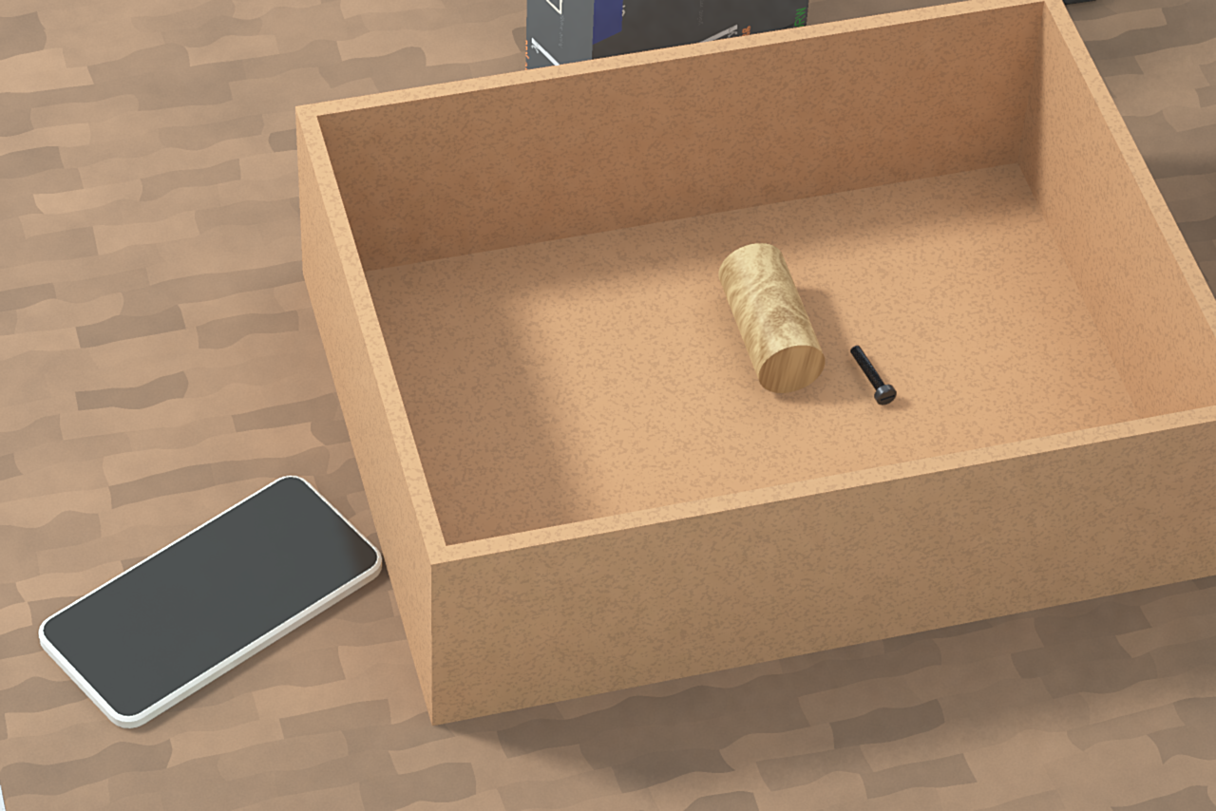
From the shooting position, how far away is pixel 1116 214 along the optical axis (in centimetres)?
178.6

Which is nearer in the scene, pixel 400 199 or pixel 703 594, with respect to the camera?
pixel 703 594

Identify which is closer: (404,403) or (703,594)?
(703,594)

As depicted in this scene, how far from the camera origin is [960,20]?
183.1 centimetres

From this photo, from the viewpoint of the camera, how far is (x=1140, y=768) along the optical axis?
1.66 meters

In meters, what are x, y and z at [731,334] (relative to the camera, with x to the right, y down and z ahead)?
(0.064, -0.036, 1.834)

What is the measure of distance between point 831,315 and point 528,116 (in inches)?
7.49

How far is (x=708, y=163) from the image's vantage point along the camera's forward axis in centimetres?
186.2

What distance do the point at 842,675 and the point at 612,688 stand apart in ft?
0.36

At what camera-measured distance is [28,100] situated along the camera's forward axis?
76.20 inches

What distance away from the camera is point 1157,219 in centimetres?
173.4

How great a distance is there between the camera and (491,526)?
5.720ft

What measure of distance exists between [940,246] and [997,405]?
113 millimetres

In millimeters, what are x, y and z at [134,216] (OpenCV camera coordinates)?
(-250, -100, 1880)

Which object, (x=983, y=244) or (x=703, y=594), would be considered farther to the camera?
(x=983, y=244)

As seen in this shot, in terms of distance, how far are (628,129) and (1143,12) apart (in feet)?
1.16

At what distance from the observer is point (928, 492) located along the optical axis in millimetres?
1632
